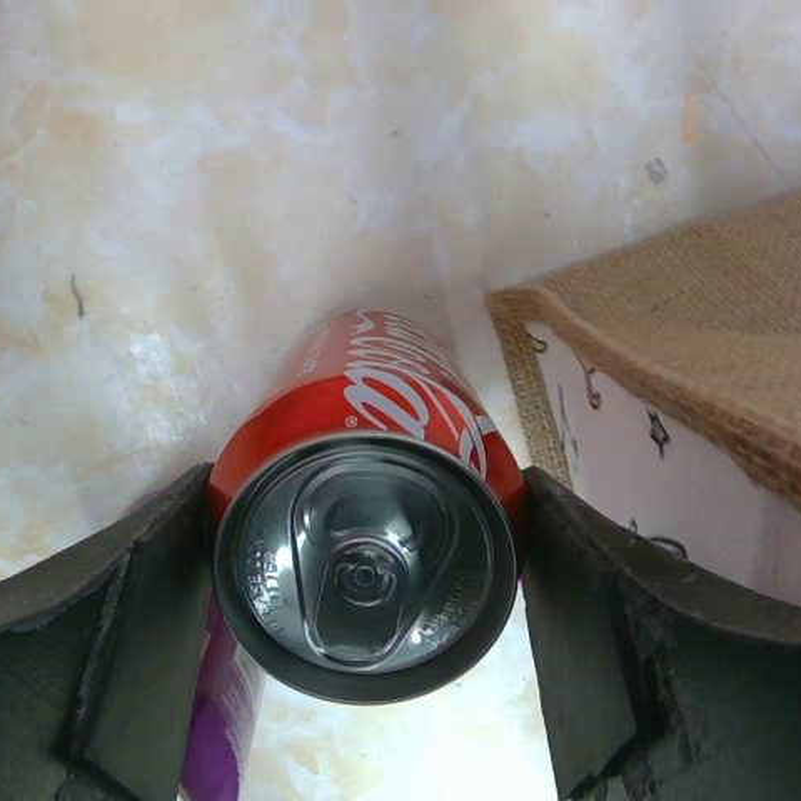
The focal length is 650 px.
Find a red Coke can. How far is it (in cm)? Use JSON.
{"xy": [366, 493], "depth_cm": 11.4}
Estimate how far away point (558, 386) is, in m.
0.201
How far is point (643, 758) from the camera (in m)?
0.078
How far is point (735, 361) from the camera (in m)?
0.132
